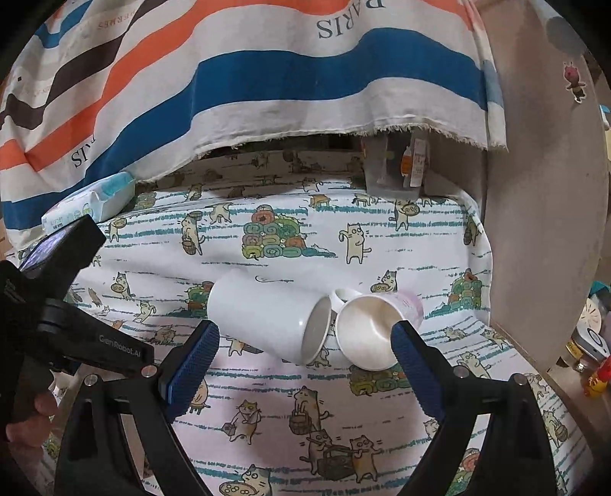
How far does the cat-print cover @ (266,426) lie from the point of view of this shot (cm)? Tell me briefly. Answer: From the viewpoint of this photo, the cat-print cover @ (266,426) is 15.4 centimeters away.
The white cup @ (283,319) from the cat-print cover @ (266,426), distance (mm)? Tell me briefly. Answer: The cat-print cover @ (266,426) lies at a distance from the white cup @ (283,319) of about 97 millimeters.
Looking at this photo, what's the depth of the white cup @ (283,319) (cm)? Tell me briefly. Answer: Looking through the camera, the white cup @ (283,319) is about 20.1 centimeters away.
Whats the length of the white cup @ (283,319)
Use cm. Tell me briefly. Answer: The maximum extent of the white cup @ (283,319) is roughly 13.0 centimeters.
